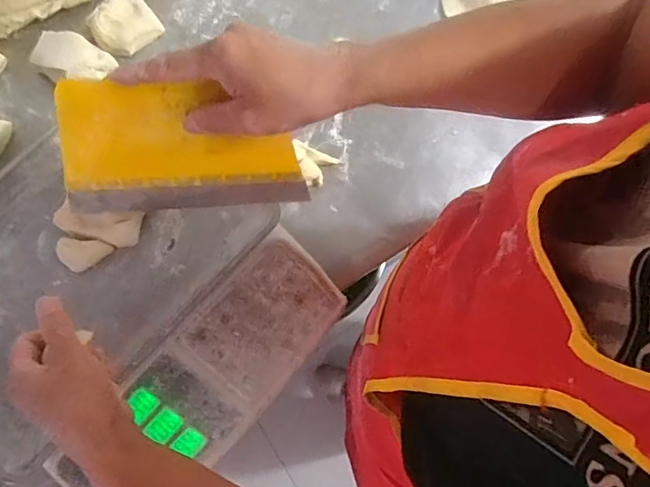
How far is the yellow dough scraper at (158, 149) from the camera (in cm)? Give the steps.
Endpoints: (59, 145), (294, 146)
Physical span ≈ 18.3 cm
Span in pixels = √((294 - 59)² + (146 - 145)²) = 235 px
Focal length ≈ 500 px
Depth = focal length · physical span / span in pixels = 500 · 18.3 / 235 = 38.9 cm
